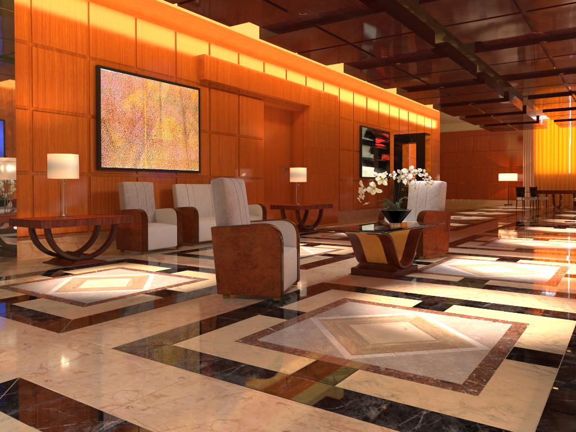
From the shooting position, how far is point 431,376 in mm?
2331

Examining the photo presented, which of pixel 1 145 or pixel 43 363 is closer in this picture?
pixel 43 363

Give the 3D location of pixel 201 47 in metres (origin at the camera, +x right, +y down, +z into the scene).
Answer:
(-1.51, -2.57, 8.63)

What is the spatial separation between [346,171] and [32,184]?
329 inches

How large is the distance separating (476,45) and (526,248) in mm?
3867

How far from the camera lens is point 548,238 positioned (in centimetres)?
847

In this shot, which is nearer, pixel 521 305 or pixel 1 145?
pixel 521 305

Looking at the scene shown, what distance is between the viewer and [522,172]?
942 inches

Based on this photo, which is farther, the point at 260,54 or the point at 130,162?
the point at 260,54

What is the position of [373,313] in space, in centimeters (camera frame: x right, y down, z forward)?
(60, 82, 348)

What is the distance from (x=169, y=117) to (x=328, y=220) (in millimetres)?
5315

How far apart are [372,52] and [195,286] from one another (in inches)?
238

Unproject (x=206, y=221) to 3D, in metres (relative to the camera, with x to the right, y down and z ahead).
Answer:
(-1.26, 0.39, 7.70)

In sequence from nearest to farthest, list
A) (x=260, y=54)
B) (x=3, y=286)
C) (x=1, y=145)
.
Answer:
1. (x=3, y=286)
2. (x=1, y=145)
3. (x=260, y=54)

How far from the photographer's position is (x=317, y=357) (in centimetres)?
259

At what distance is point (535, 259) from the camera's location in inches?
238

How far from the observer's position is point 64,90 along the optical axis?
258 inches

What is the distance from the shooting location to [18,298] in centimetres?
396

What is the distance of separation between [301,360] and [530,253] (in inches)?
200

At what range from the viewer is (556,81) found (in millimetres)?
11322

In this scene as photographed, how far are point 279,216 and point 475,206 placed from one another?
14.6 metres

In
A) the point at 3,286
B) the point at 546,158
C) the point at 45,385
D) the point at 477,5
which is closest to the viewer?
the point at 45,385

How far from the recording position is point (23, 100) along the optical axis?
20.0 ft
